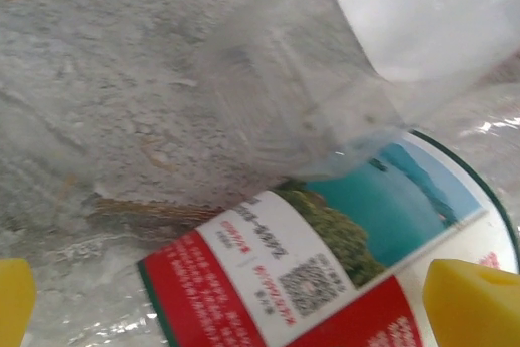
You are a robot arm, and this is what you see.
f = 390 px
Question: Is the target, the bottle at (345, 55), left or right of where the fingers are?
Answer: right

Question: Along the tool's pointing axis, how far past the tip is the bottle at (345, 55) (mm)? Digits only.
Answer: 93

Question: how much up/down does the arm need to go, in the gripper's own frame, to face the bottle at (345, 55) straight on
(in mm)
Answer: 31 up

